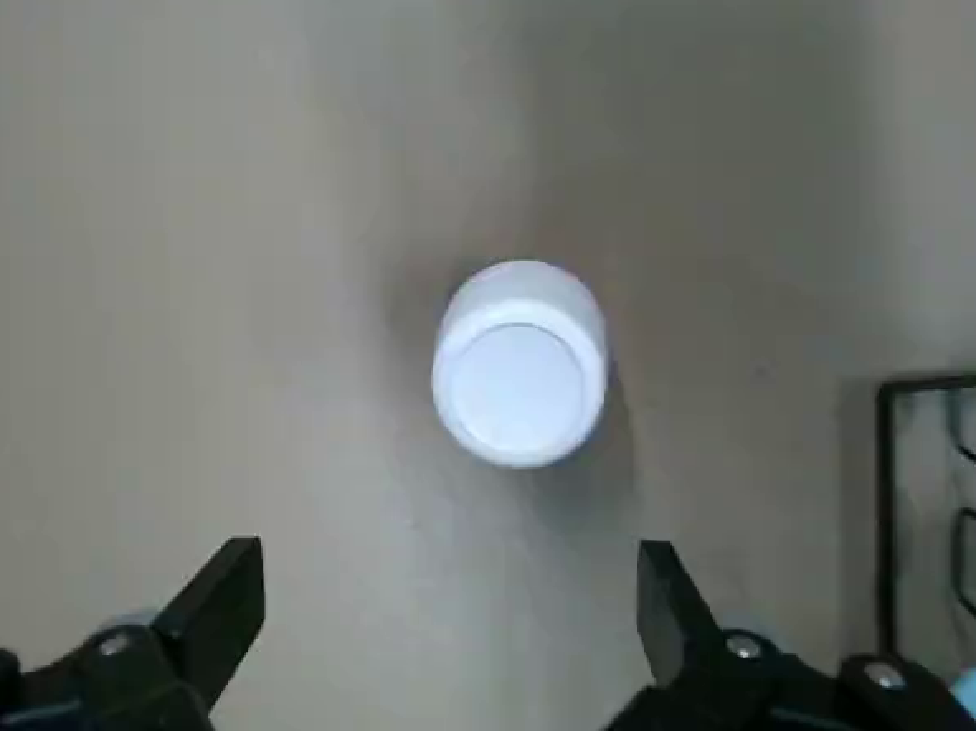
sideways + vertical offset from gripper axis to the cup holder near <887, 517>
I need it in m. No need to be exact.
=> 0.19 m to the right, 0.04 m down.
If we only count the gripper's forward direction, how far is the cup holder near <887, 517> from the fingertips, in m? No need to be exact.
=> 0.13 m.
